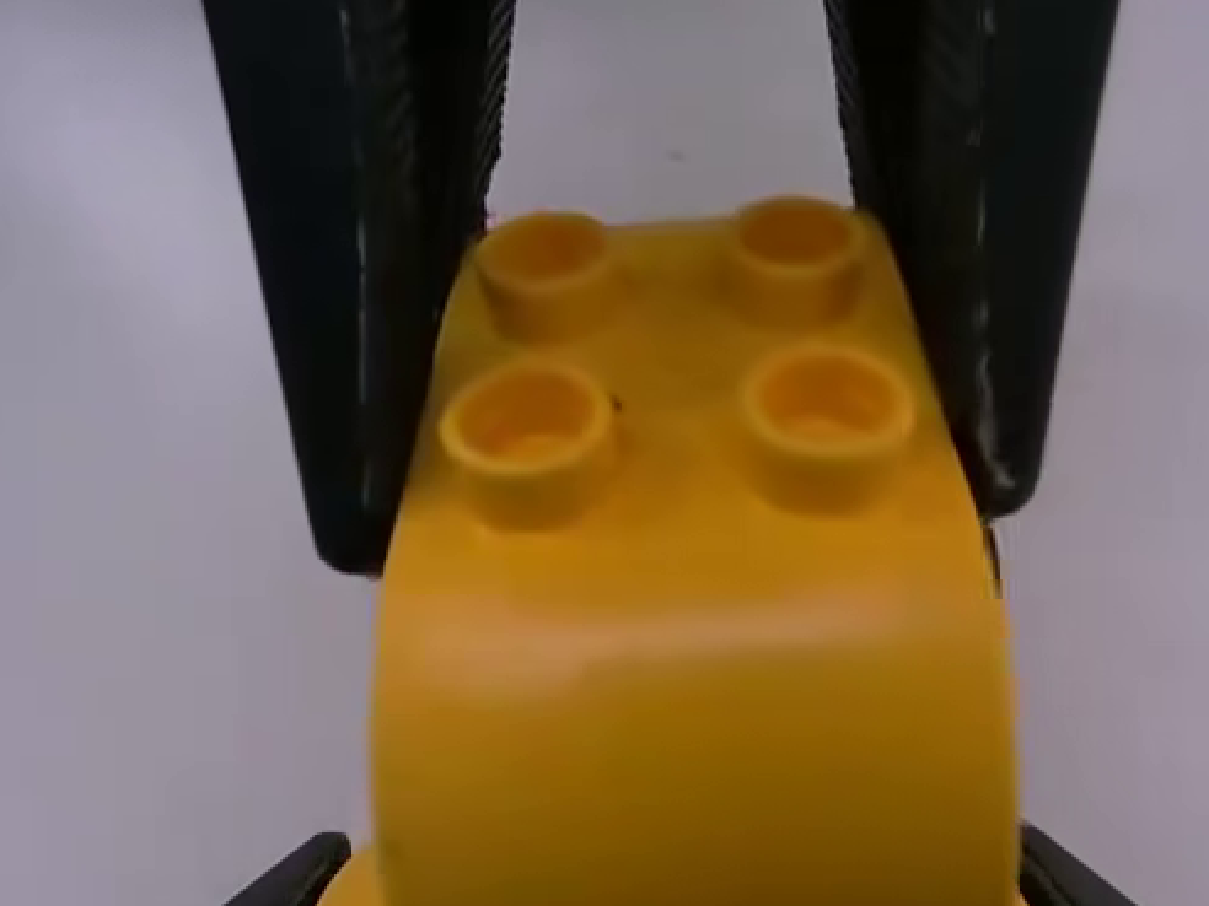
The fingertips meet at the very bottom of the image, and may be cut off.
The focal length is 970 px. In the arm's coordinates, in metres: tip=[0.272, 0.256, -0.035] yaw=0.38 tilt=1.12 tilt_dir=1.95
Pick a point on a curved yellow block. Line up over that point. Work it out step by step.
Curved yellow block: pixel (694, 740)
Spot straight below the gripper: (676, 885)
Gap right in the image: about 0.002 m
Gap up in the image: about -0.008 m (measured in the arm's xy plane; from this camera angle, the point appears above the landing spot)
Image right, in the arm's axes = (cos(yaw), sin(yaw)) = (cos(0.38), sin(0.38)) = (0.929, 0.371)
Image up, in the arm's axes = (-sin(yaw), cos(yaw)) = (-0.371, 0.929)
Move = gap right * image right + gap up * image up = 0.002 * (0.929, 0.371) + (-0.008) * (-0.371, 0.929) = (0.005, -0.007) m
Target = tip + move = (0.272, 0.256) + (0.005, -0.007) = (0.277, 0.249) m
Length of the move = sqrt(0.005^2 + (-0.007)^2) = 0.009 m
Already lined up (within 0.02 m)? 0.009 < 0.02, so yes
